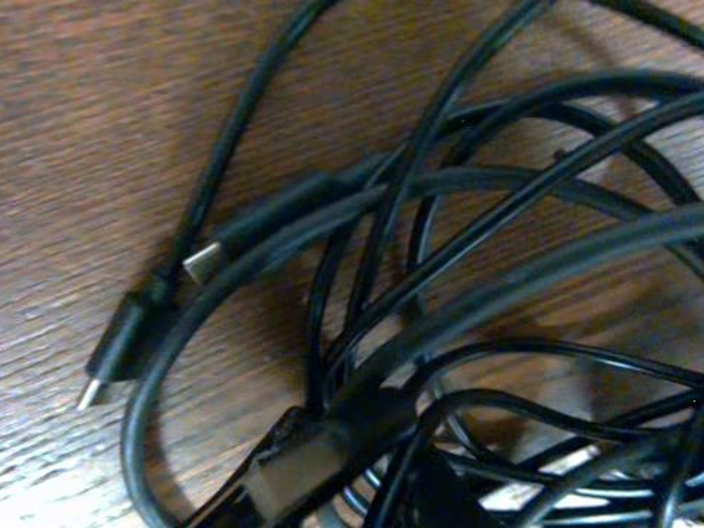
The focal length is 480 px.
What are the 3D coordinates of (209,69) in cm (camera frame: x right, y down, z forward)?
(-2.5, -3.4, 8.3)

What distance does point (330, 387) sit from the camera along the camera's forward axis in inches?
3.80

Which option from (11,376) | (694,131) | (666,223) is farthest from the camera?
(694,131)

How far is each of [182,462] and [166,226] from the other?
49 millimetres

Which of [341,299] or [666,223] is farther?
[341,299]

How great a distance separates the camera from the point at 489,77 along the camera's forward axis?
9.5 centimetres

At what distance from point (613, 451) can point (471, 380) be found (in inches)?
1.49

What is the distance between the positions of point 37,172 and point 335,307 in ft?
0.191

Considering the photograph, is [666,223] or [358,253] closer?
[666,223]

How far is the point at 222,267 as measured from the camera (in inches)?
3.52

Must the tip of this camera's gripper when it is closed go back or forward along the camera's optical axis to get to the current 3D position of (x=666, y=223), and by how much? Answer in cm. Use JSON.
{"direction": "back", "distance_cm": 2.9}

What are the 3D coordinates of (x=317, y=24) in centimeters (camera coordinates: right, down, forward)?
(-0.6, -4.3, 8.6)

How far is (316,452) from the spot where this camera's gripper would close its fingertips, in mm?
23

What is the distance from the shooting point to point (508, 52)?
0.095 m

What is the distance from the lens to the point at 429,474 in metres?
0.069

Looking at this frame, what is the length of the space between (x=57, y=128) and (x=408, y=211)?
0.064 metres

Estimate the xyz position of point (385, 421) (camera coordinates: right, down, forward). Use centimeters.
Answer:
(0.5, 2.5, 7.7)

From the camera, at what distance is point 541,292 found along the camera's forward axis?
10.9cm

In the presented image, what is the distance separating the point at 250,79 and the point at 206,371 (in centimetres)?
5.6

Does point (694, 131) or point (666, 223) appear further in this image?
point (694, 131)

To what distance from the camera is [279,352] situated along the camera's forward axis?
98mm

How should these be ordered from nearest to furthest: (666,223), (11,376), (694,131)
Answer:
(666,223)
(11,376)
(694,131)

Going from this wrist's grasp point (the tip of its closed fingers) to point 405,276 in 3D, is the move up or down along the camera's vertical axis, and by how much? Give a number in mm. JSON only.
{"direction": "up", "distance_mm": 31}

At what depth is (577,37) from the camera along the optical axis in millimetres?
98

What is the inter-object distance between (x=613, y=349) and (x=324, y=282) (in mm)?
77

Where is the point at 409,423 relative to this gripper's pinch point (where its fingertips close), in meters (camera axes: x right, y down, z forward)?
(0.009, -0.007, -0.016)

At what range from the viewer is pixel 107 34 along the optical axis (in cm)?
7.9
